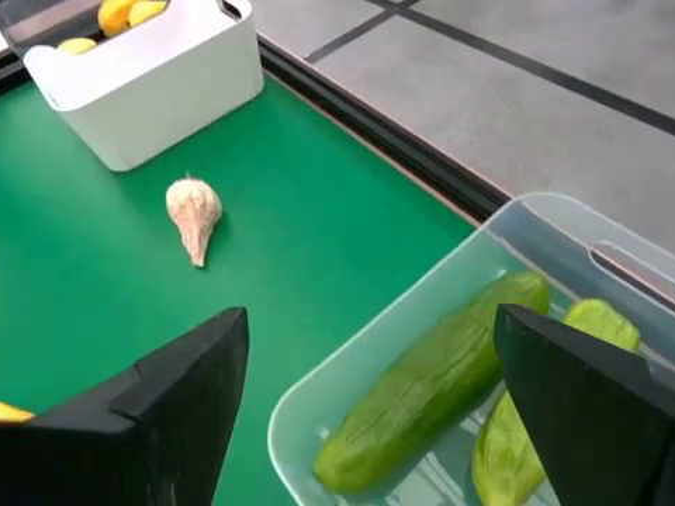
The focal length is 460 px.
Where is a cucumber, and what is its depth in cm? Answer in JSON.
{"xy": [440, 374], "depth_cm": 23.1}
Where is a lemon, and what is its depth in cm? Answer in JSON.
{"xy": [75, 47], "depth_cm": 49.5}
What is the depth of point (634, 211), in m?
1.245
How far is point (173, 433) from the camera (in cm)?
6.9
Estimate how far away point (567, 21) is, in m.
1.832
